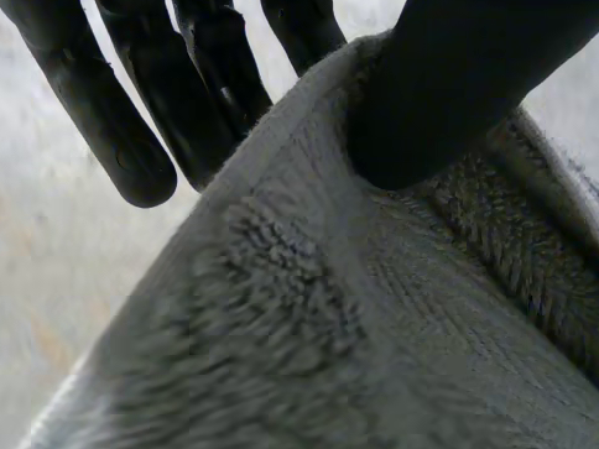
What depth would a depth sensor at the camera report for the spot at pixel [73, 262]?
Roughly 22.6 in from the viewpoint.

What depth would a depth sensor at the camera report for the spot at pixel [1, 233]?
Roughly 22.2 in from the viewpoint.

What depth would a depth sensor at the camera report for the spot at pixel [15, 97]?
Roughly 22.7 in from the viewpoint.

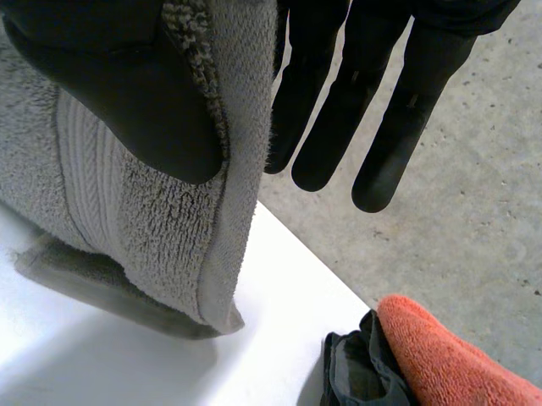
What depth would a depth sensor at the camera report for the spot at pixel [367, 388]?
Roughly 9.0 in from the viewpoint.

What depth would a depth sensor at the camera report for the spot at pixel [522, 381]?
Roughly 7.3 in from the viewpoint.

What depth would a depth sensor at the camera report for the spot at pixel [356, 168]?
Roughly 22.5 in from the viewpoint.

